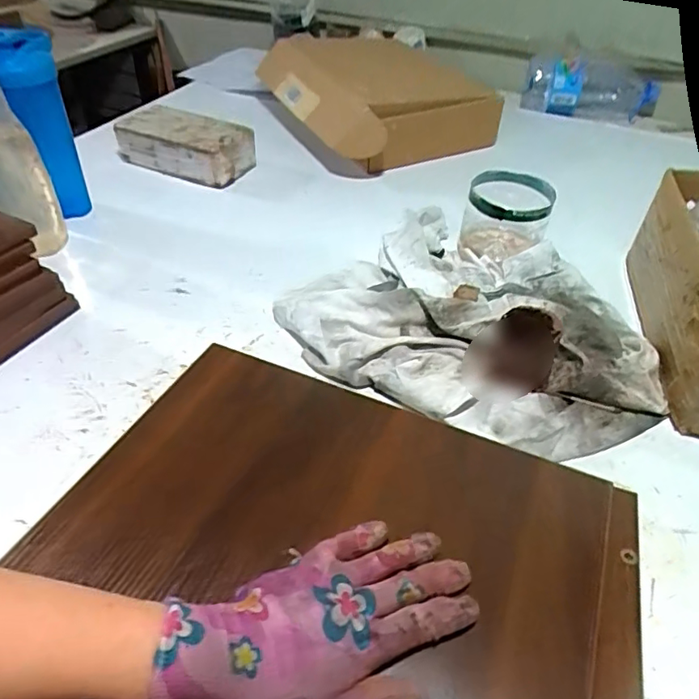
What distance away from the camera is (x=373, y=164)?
2.861 ft

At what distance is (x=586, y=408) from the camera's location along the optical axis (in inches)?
20.92

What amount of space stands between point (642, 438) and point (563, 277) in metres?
0.220

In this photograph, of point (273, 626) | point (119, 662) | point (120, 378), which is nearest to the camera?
point (119, 662)

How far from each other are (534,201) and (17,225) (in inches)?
22.66

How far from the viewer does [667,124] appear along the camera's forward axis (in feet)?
3.668

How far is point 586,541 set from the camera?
1.317 ft

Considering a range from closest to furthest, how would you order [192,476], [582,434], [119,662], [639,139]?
[119,662], [192,476], [582,434], [639,139]

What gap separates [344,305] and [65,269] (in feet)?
1.280

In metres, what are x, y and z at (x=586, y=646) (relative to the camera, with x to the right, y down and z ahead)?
(0.149, 0.187, 0.351)

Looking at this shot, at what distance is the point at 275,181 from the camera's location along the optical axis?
950 millimetres

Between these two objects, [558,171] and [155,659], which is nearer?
[155,659]

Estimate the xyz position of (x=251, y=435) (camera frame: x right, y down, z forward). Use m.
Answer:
(-0.082, 0.072, 0.463)

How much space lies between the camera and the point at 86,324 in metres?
0.641

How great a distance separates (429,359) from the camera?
55.7 cm

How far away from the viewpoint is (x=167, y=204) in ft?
3.418

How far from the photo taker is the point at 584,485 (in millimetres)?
434

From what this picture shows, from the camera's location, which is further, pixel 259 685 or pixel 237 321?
pixel 237 321

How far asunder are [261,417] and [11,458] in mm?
227

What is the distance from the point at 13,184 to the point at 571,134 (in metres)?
0.975

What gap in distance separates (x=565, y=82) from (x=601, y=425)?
2.593 feet

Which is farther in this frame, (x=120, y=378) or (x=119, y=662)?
(x=120, y=378)

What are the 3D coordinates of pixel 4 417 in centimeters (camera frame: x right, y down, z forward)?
(-33.1, 6.5, 53.5)
